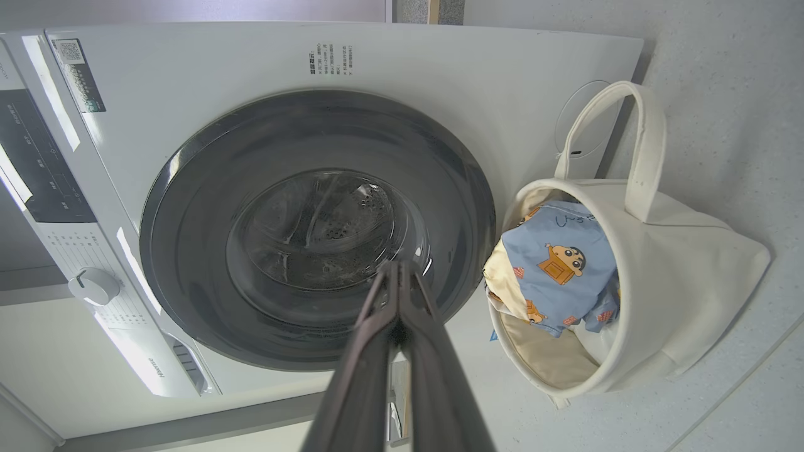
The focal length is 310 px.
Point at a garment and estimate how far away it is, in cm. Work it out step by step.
Location: (556, 247)
Edges: (543, 204), (579, 319)
Size in the image = sqrt((579 - 543)**2 + (319 - 204)**2) = 121 px
Actual size ~ 15.6 cm
Depth = focal length * actual size / size in the image = 310 * 15.6 / 121 = 40.0 cm
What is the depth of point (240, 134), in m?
0.318
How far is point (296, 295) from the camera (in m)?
0.529
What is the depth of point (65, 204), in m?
0.359
